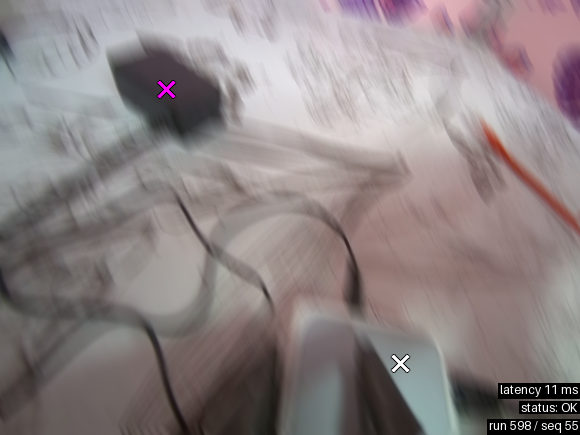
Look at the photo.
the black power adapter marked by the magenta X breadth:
39 mm
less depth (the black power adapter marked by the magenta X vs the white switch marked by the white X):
the white switch
